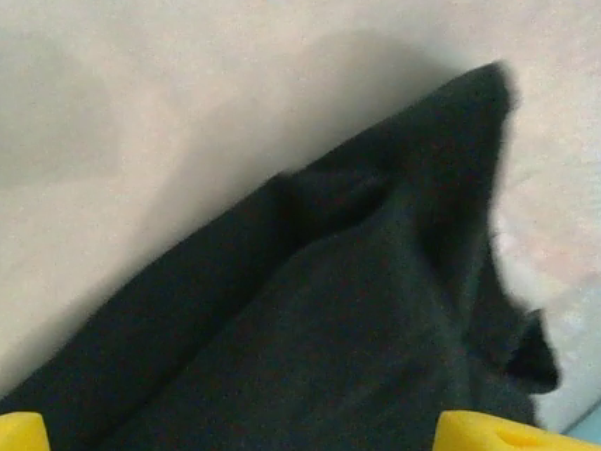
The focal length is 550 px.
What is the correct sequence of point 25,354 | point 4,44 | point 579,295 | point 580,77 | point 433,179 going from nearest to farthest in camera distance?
point 4,44 → point 25,354 → point 433,179 → point 580,77 → point 579,295

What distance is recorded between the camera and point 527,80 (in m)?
0.19

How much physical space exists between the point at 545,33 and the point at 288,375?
0.455ft

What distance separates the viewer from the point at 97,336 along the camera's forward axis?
0.12 meters

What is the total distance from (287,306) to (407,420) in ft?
0.16

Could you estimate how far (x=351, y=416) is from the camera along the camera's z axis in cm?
14.7

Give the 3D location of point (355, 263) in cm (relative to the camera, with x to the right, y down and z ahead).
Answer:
(1.3, 0.9, 13.3)

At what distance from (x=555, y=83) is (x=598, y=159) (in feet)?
0.23

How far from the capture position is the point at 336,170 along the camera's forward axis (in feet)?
0.47

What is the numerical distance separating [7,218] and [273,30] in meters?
0.07

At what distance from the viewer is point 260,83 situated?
0.408 ft

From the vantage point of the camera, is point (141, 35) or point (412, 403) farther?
point (412, 403)

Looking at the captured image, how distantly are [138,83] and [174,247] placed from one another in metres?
0.04

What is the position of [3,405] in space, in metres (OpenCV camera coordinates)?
(-0.065, 0.040, 0.113)

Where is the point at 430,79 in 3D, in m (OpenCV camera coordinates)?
(0.036, -0.041, 0.162)

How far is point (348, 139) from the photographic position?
5.78 inches

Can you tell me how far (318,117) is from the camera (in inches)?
5.51

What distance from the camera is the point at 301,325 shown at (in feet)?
0.44

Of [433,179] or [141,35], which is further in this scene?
[433,179]

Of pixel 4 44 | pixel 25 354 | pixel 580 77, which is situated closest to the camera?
pixel 4 44

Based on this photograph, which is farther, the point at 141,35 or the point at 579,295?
the point at 579,295

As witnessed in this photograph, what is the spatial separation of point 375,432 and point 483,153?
7.9cm

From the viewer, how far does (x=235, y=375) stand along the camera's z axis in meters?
0.13
